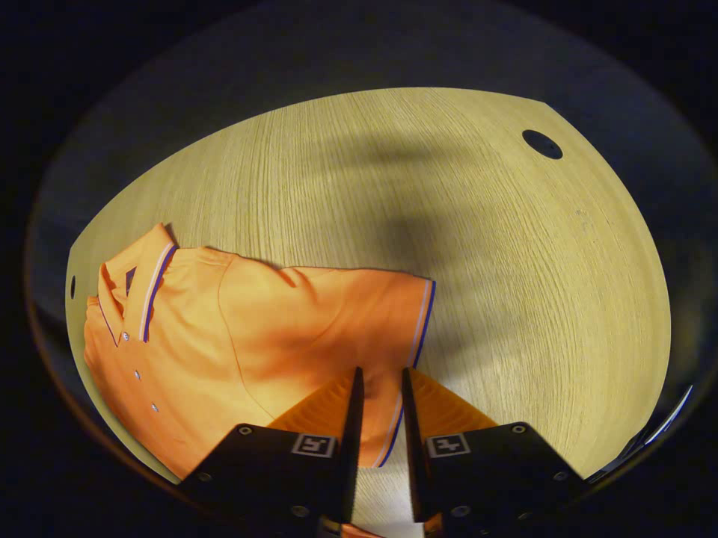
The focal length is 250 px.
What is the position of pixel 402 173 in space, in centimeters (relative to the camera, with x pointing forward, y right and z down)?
(16.4, 3.1, -8.1)

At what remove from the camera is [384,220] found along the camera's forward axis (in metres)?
0.156

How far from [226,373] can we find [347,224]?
0.146 m

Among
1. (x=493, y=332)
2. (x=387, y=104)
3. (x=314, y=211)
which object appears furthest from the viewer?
(x=387, y=104)

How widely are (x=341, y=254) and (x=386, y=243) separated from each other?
0.098 ft

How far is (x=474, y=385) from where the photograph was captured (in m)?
0.120

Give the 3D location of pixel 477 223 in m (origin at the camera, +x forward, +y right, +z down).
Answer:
(0.147, 0.081, -0.037)

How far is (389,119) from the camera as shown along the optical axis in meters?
0.185

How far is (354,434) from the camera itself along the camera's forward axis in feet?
0.249

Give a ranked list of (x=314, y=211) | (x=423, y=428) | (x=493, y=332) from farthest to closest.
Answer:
1. (x=314, y=211)
2. (x=493, y=332)
3. (x=423, y=428)

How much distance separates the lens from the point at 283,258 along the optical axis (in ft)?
0.518

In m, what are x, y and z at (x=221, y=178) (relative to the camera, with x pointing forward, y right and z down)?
(0.186, -0.134, -0.098)

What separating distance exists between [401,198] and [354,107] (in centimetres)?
14.6

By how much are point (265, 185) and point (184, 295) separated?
0.396 feet

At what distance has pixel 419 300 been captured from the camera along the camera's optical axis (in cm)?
14.1

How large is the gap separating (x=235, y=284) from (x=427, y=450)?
15.5 centimetres

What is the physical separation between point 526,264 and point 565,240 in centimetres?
5.0

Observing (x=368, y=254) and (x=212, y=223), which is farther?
(x=212, y=223)

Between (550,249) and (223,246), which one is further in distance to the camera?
(223,246)

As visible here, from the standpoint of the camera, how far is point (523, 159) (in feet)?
0.521

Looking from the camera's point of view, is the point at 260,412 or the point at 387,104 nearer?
the point at 260,412

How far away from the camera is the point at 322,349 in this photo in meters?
0.141

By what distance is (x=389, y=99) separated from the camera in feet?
0.643
